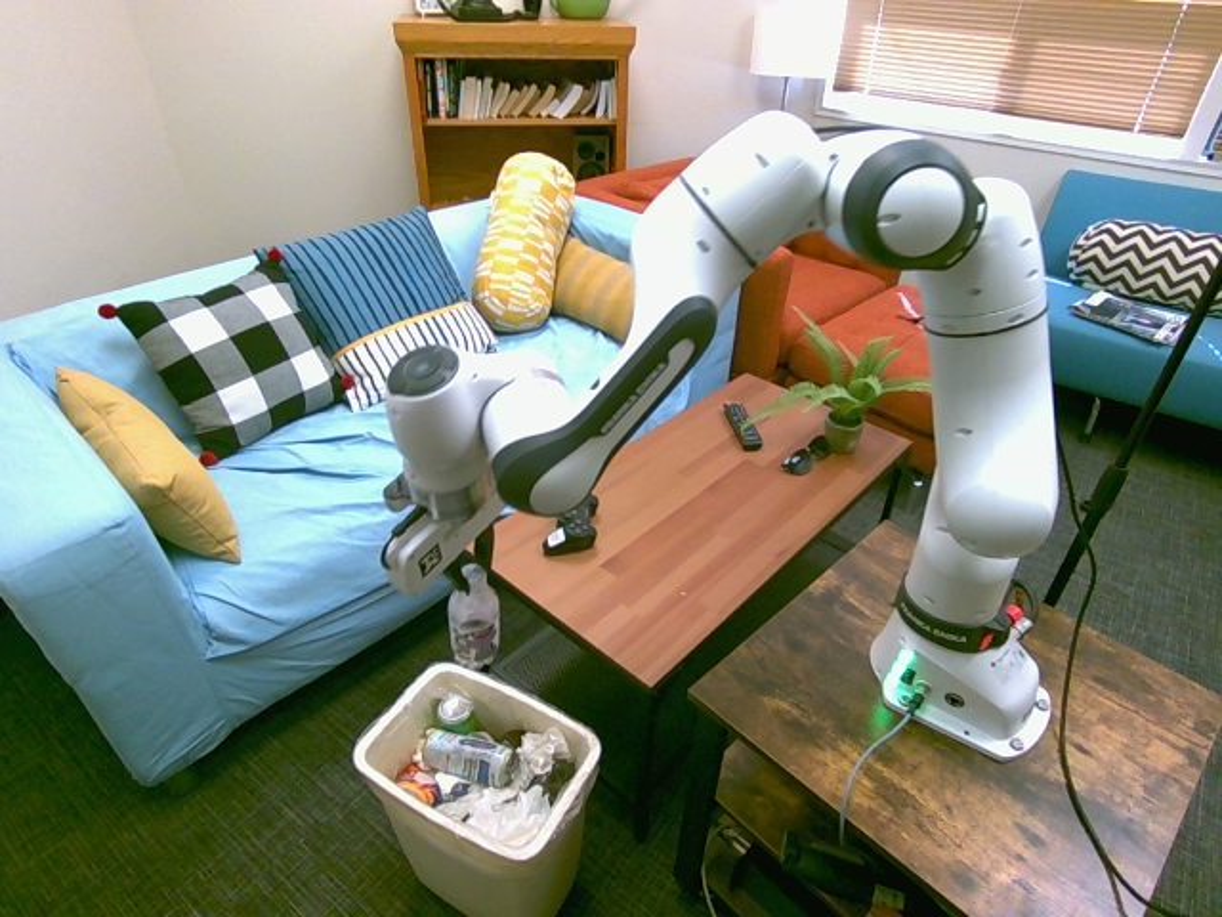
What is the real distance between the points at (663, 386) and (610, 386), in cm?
5.0
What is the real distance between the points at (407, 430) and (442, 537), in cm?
16.0
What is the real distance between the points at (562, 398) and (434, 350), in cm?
12.7
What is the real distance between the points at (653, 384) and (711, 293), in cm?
9.3
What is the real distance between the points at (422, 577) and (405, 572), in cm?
2.9
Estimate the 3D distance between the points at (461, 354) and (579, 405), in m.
0.13
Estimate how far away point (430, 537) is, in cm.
79.6
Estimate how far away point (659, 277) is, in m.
0.65
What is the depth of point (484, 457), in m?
0.78
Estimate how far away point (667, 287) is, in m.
0.64
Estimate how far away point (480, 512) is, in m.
0.86
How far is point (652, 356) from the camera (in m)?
0.65
